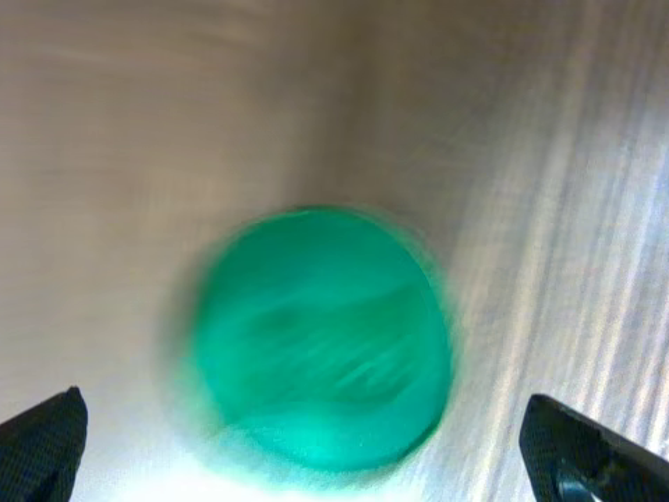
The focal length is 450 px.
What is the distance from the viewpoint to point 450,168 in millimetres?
179

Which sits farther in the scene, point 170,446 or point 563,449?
point 170,446

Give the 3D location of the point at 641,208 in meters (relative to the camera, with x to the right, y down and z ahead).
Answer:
(0.112, -0.015, 0.171)

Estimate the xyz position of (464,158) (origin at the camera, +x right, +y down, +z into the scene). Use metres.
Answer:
(0.050, -0.036, 0.178)

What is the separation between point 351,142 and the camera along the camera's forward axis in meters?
0.184

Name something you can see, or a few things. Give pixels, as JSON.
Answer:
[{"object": "blurred green disc", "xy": [319, 354]}]

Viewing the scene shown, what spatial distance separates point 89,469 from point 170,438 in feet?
0.164

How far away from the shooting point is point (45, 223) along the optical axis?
20.9 centimetres

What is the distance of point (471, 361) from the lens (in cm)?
18.6

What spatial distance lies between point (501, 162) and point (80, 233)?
188mm

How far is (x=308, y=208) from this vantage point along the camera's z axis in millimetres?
188

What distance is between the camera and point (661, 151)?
0.168 m

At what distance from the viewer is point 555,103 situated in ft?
0.563

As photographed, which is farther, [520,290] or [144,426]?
[144,426]

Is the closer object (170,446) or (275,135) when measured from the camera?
(275,135)

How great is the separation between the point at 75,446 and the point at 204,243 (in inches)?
4.60

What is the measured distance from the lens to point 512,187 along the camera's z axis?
17.7 centimetres
